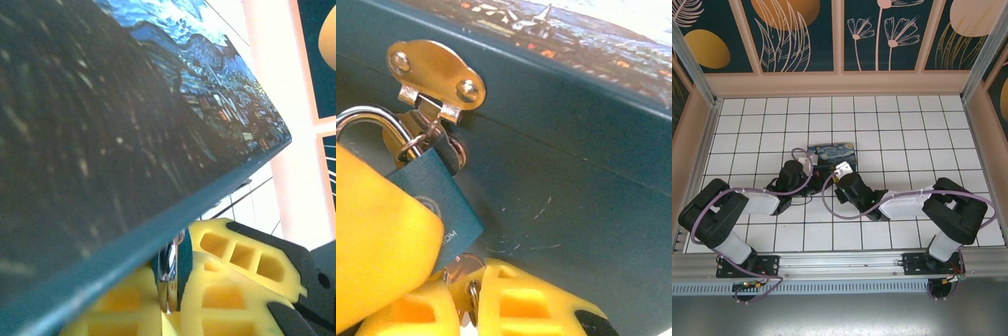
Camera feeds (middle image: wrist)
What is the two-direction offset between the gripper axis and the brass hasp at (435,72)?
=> You'd go 0.8 centimeters left and 6.1 centimeters up.
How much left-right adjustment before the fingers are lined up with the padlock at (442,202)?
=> That's 0.7 centimeters left.
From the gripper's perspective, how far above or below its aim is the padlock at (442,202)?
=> Roughly 3.0 centimeters up.
